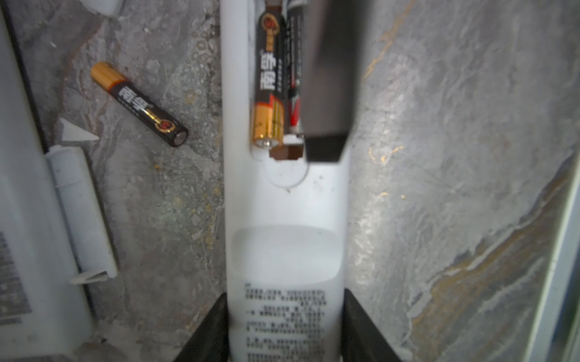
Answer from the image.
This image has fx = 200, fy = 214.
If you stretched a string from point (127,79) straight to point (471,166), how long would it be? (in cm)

15.0

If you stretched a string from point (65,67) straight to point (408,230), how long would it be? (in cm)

17.2

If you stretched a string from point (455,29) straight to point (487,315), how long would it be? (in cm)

11.8

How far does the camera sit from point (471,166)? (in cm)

8.7

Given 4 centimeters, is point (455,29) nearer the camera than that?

no

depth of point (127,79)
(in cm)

8.6

